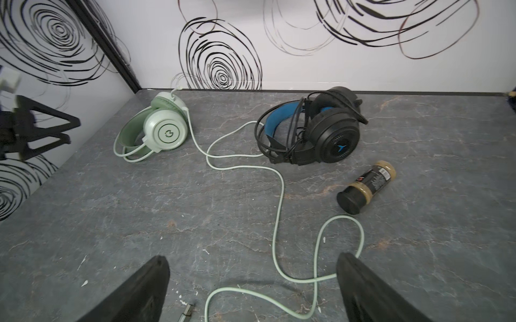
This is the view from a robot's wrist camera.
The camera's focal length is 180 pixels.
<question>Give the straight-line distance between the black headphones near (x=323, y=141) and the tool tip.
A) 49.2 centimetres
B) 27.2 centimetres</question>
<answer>B) 27.2 centimetres</answer>
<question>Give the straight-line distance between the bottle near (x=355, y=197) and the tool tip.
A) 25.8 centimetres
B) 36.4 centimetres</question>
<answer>A) 25.8 centimetres</answer>
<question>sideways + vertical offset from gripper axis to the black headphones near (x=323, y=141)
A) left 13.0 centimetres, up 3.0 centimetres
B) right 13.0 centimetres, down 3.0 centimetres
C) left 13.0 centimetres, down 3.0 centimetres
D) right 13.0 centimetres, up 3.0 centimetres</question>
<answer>B) right 13.0 centimetres, down 3.0 centimetres</answer>
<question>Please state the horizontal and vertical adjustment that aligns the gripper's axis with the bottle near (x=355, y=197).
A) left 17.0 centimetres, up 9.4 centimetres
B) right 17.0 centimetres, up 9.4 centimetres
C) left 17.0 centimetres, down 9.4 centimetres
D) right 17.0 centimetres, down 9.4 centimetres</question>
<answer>D) right 17.0 centimetres, down 9.4 centimetres</answer>
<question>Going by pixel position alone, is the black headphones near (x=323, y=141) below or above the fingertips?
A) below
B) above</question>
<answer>B) above</answer>
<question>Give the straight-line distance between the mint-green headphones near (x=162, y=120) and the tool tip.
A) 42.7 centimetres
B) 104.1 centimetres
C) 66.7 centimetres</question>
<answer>A) 42.7 centimetres</answer>
